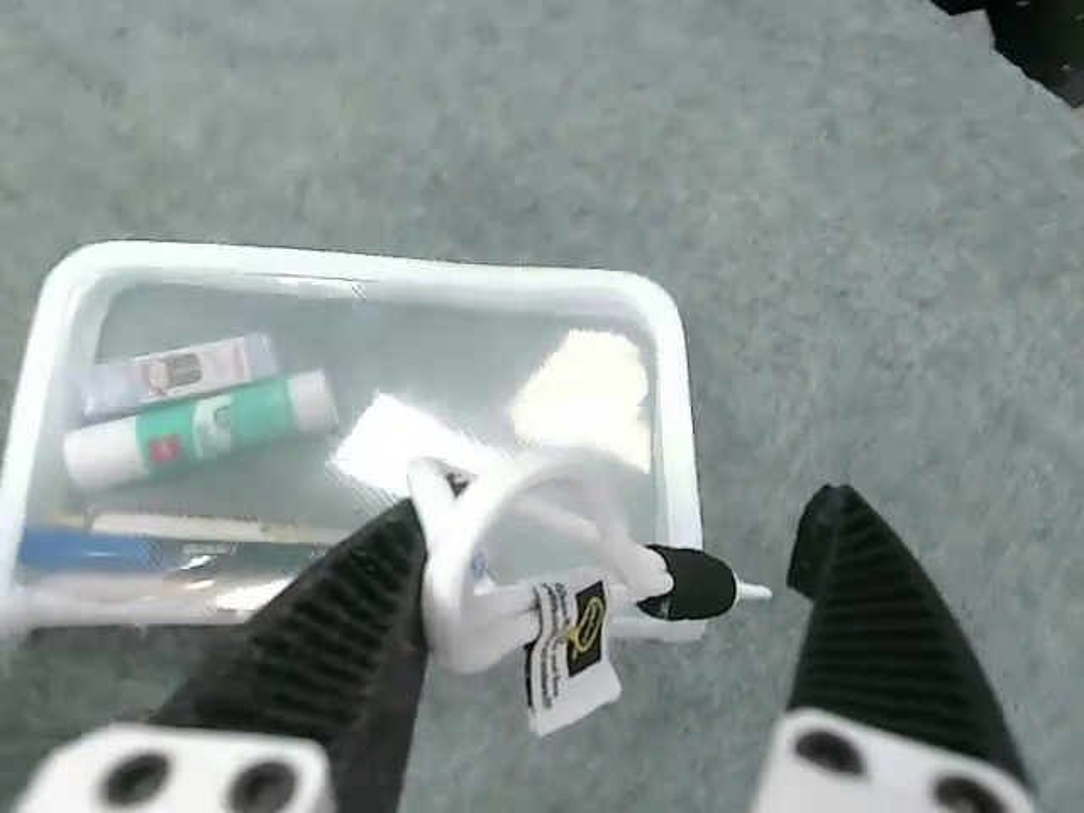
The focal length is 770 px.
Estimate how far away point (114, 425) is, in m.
0.248
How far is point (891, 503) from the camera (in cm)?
31.2
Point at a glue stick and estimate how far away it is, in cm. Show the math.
Location: (138, 447)
Endpoints: (191, 401), (207, 460)
Size in pixels = sqrt((207 - 191)**2 + (460 - 401)**2) = 61 px
Physical size ~ 2.0 cm
Distance from the camera = focal length * physical size / size in pixels = 770 * 2.0 / 61 = 25.2 cm
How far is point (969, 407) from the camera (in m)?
0.327
